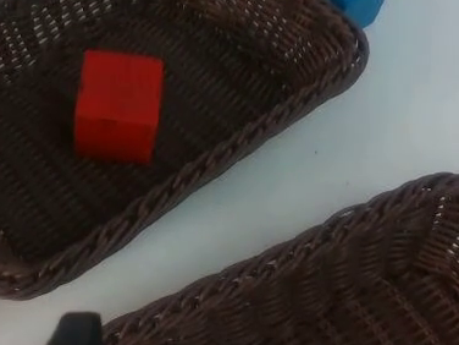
The width across the red cube seen at 121,88 works out to five centimetres.
